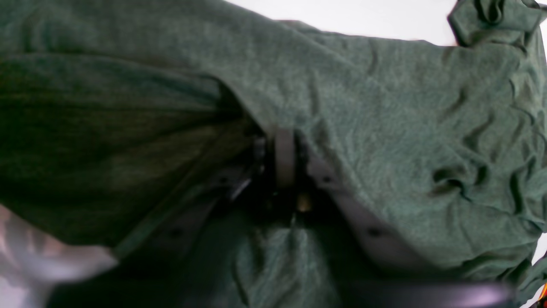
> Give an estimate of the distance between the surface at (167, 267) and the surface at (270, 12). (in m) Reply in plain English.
The Euclidean distance from the surface at (167, 267) to the surface at (270, 12) measures 0.147 m.
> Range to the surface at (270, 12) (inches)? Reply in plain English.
Relative to the camera, the surface at (270, 12) sits at a depth of 5.6 in.
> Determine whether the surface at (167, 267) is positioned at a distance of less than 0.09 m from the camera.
yes
